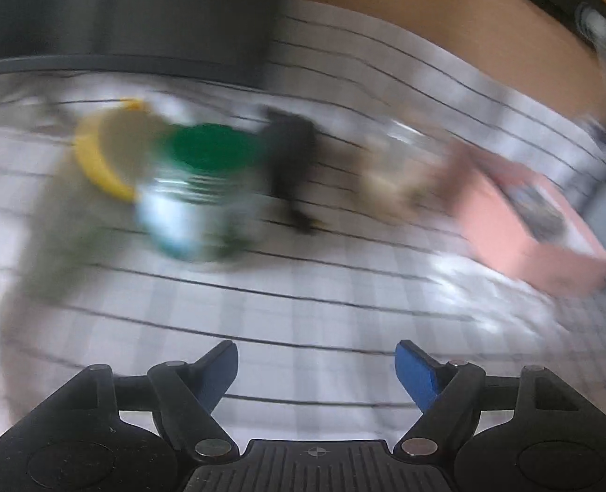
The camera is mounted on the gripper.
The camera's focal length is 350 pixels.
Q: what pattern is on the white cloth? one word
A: Stripes
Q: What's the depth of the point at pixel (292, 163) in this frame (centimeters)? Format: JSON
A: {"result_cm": 28.8}
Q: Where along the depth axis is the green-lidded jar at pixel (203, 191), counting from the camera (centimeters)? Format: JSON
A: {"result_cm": 19.6}
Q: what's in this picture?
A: A blurry wrist-cam view of a black gripper facing a striped white cloth with a green-lidded jar, a yellow-rimmed item, a dark object, a clear container and a pink box on it.
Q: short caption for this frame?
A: Gripper over cluttered striped cloth
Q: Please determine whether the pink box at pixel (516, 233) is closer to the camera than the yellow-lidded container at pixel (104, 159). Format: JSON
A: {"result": false}
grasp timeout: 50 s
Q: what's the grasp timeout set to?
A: 50 s
